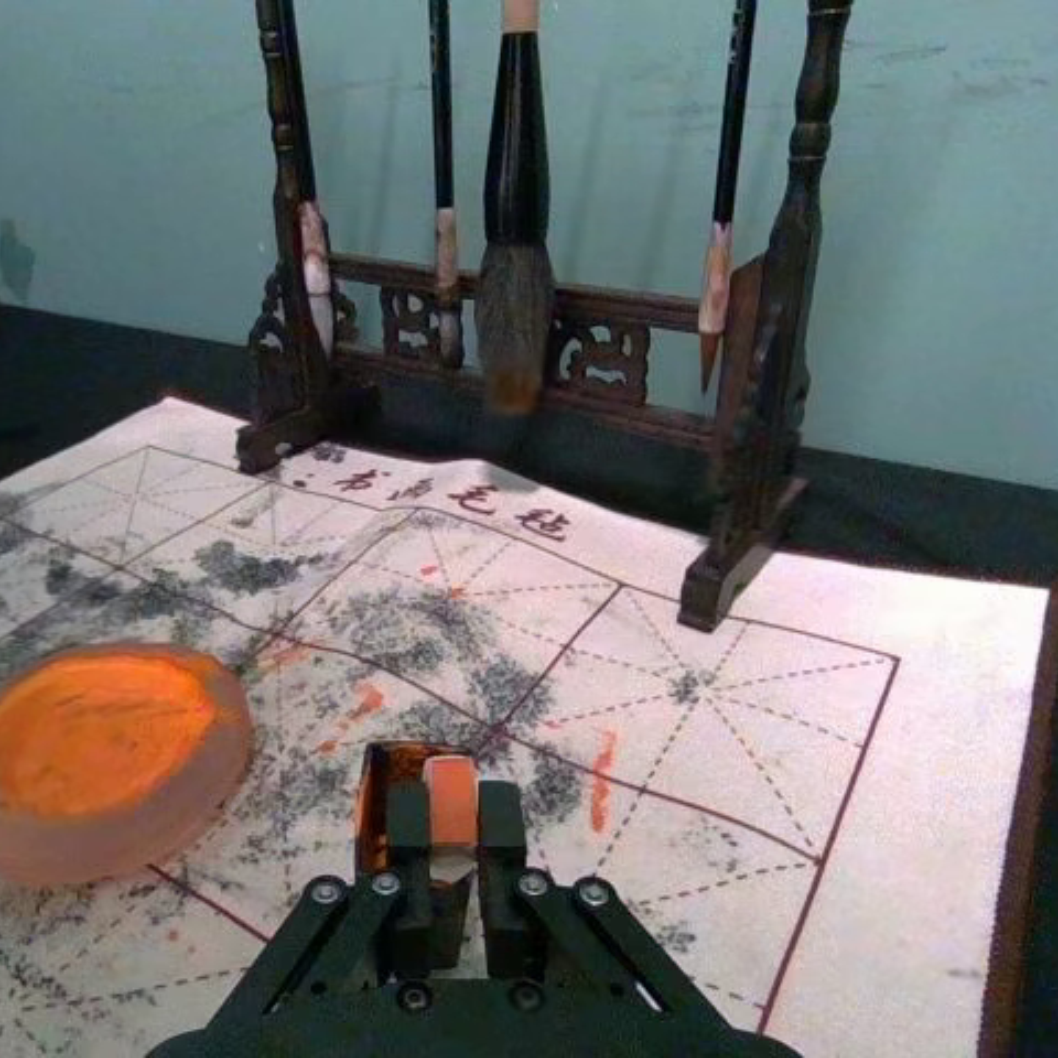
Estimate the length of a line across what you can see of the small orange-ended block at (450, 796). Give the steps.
True span ~ 1.7 cm
Edge pixels: (450, 754), (450, 854)
Span in pixels = 854 - 754 = 100 px
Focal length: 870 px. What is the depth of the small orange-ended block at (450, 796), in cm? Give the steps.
Depth = focal length * true span / span in pixels = 870 * 1.7 / 100 = 14.8 cm
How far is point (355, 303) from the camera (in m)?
0.520
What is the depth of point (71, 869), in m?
0.237
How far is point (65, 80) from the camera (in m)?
0.659
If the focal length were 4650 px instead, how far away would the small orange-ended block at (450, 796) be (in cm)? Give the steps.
Depth = focal length * true span / span in pixels = 4650 * 1.7 / 100 = 79.0 cm
